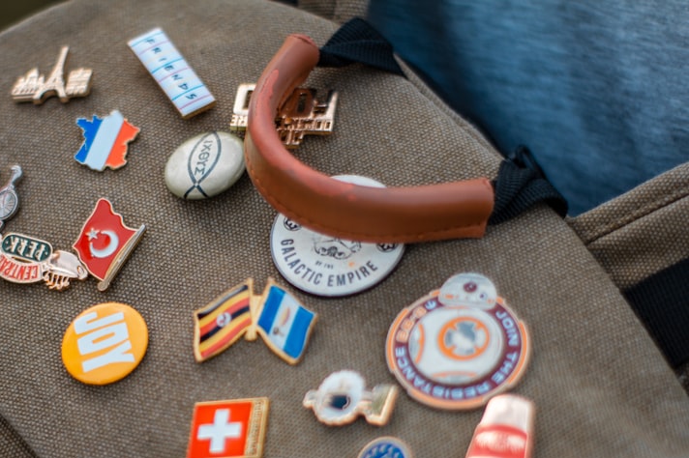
The estimated distance from the red flag pin with crescent at pixel <105, 243> to the leather loop on backpack at pixel <344, 196> is 2.7 inches.
Measured from the camera, the leather loop on backpack is 12.8 inches away.
The camera sees the red flag pin with crescent at pixel <105, 243> at a depth of 14.4 inches.
